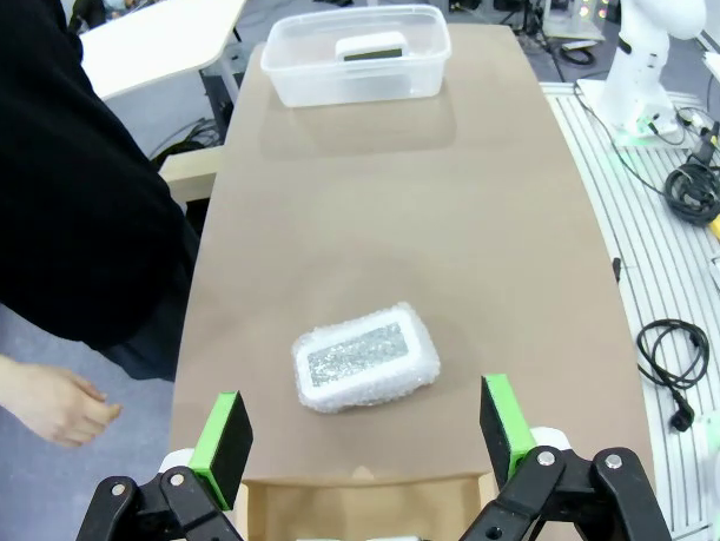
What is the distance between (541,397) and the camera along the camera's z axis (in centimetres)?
45.8

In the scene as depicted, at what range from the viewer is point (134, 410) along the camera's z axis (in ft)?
4.835

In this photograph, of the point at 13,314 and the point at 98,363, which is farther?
the point at 13,314

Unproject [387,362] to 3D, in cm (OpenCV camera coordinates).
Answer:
(2.8, 9.5, 43.4)

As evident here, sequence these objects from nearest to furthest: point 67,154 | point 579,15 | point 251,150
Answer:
point 67,154
point 251,150
point 579,15

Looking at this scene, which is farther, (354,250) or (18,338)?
(18,338)

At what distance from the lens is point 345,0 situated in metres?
2.797

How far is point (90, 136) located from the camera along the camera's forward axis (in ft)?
1.588

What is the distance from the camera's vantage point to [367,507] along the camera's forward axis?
0.421m

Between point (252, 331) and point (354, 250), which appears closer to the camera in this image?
point (252, 331)

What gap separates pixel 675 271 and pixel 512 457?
775 millimetres

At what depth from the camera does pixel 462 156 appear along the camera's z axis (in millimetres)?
651

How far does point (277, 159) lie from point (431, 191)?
26.2 cm

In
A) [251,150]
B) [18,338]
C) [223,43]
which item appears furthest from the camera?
[18,338]

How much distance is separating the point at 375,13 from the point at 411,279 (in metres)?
0.549

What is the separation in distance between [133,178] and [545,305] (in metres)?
0.620

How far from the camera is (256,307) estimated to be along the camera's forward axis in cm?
55.9

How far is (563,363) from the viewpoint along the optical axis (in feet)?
1.556

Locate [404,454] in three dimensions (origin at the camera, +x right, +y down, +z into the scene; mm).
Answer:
(50, 205, 447)

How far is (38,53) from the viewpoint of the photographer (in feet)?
1.150

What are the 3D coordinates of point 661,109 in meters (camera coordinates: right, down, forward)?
(0.681, -0.366, 0.749)

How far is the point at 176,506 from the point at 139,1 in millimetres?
4651

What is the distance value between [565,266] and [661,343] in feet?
0.871
